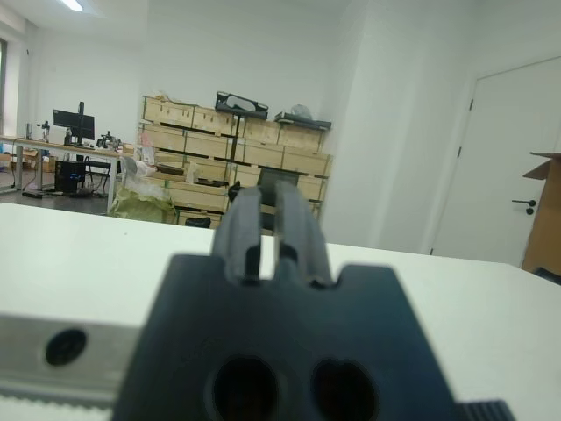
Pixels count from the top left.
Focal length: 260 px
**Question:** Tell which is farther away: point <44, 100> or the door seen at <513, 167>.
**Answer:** Looks like point <44, 100>.

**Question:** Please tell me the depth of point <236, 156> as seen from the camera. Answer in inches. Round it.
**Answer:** Estimated at 105 in.

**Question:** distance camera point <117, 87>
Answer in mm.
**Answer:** 3442 mm or so.

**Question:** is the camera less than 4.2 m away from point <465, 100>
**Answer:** yes

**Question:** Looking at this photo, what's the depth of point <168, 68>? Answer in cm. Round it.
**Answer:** Close to 290 cm.

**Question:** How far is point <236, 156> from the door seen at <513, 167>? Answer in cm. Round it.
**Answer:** They're about 227 cm apart.

